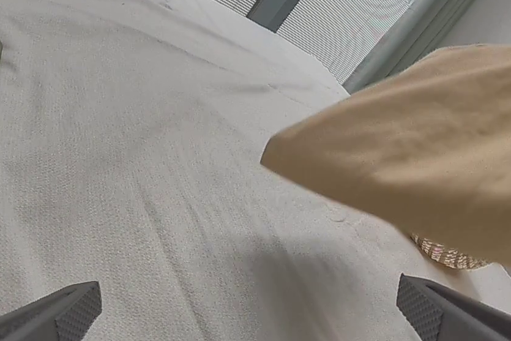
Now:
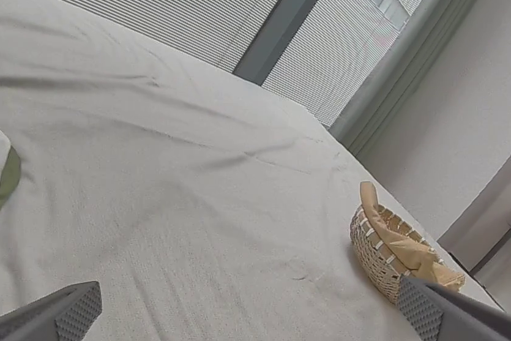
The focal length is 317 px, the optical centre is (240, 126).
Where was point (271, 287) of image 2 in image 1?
[310, 227]
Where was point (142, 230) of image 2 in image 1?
[156, 143]
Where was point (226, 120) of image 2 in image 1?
[244, 52]
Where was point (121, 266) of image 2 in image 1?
[126, 182]
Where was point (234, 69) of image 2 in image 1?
[247, 14]
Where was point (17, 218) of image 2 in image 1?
out of view
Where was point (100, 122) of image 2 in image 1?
[106, 25]
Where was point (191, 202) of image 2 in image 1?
[214, 121]
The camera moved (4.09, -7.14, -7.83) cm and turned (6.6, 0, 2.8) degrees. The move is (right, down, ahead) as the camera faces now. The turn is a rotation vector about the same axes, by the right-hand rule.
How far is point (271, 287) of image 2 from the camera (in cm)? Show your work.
In image 1: (310, 227)
Lens distortion: too large to triangulate
Depth by eye ≈ 39.3 cm
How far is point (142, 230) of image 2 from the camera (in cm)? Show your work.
In image 1: (156, 143)
Lens distortion: too large to triangulate
Depth by eye ≈ 35.4 cm
